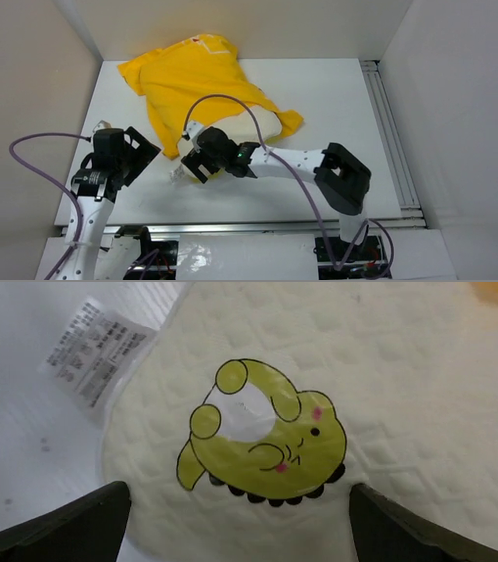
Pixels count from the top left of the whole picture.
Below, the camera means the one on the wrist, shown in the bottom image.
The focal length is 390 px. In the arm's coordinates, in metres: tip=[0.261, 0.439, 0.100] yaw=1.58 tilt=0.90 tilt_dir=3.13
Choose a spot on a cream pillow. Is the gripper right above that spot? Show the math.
Cream pillow: pixel (420, 358)
Spot straight below the gripper: (237, 492)
Offset right in the image ≈ 0.069 m
Offset up in the image ≈ 0.051 m
Image right, in the arm's axes = (cos(yaw), sin(yaw)) = (cos(1.58), sin(1.58)) = (-0.009, 1.000)
Image up, in the arm's axes = (-sin(yaw), cos(yaw)) = (-1.000, -0.009)
Move = offset right · image right + offset up · image up = 0.069 · (-0.009, 1.000) + 0.051 · (-1.000, -0.009) = (-0.052, 0.069) m
Goal = tip + move = (0.261, 0.439) + (-0.052, 0.069) = (0.209, 0.508) m
Length of the move = √((-0.052)² + 0.069²) = 0.086 m
Lined up (within 0.02 m)? 0.086 ≥ 0.02, so no
